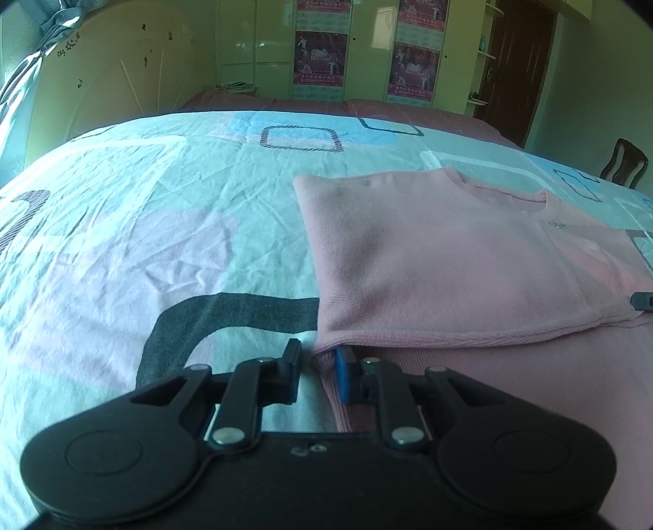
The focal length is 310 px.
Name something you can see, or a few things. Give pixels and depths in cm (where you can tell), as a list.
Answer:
- bed sheet (143,245): 20.0 cm
- dark door (514,69): 214.9 cm
- chair (625,163)
- cream headboard (118,82): 73.1 cm
- pink sweater (429,261): 20.4 cm

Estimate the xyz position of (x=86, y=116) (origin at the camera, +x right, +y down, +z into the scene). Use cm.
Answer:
(-71.0, -48.8, 61.8)

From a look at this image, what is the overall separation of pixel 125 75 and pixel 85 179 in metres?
0.906

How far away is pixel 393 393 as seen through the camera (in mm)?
80

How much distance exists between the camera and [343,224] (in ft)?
0.739

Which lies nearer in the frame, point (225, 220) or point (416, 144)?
point (225, 220)

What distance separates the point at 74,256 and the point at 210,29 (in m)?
2.296

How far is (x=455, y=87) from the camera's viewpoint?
2.012 m

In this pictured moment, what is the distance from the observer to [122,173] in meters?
0.278

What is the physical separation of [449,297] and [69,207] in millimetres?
351

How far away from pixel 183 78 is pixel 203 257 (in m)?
1.664

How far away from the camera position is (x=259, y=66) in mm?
1891

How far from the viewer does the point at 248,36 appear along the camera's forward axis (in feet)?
5.583

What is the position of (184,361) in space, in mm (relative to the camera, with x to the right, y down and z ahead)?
(-70, 43, 141)

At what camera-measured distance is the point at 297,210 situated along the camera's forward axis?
0.824ft

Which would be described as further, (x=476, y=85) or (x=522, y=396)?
(x=476, y=85)

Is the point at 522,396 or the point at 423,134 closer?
the point at 522,396

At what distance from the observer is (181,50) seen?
3.778 feet
